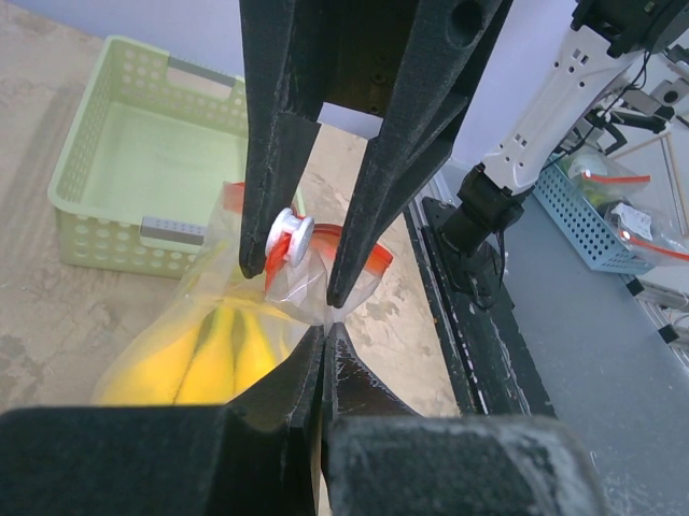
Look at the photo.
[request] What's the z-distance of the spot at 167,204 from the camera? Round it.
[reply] Looks like 46 centimeters.
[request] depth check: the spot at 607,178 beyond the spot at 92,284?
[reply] yes
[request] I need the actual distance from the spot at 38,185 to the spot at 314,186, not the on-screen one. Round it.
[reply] Best guess: 33 centimeters.
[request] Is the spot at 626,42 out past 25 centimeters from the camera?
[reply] yes
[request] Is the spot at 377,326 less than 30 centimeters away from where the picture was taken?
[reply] no
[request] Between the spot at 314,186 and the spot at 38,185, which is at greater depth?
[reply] The spot at 314,186 is further.
